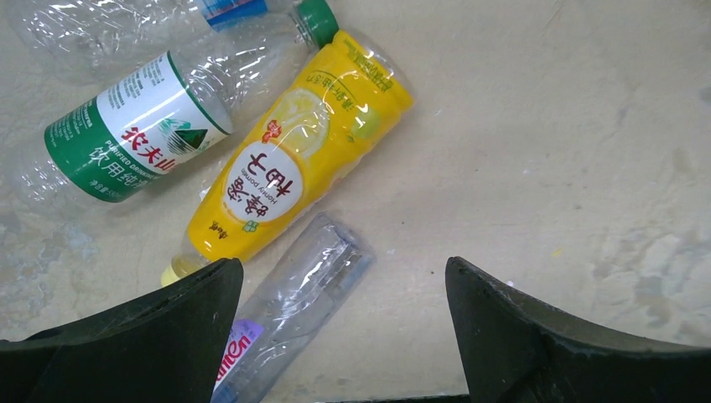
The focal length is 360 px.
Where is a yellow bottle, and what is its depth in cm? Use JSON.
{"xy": [346, 100], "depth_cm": 21.2}
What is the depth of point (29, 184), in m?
0.215
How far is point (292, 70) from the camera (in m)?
0.248
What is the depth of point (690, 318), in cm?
31.2
